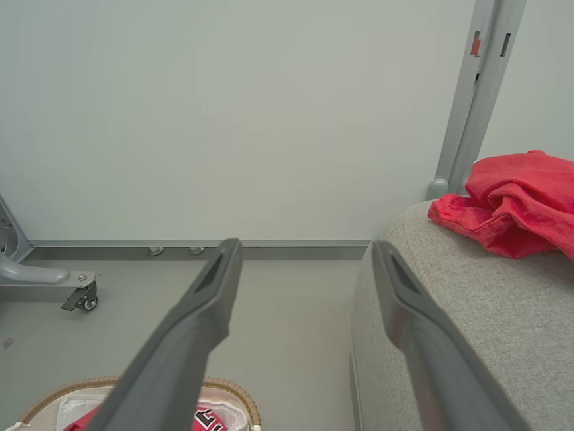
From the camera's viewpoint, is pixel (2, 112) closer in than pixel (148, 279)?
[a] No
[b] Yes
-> b
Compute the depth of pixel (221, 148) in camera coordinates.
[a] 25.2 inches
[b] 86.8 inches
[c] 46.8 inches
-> a
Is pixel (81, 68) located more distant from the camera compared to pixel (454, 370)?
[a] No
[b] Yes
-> b
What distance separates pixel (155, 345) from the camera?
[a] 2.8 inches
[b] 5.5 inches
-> a
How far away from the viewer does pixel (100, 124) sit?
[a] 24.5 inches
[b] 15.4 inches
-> a
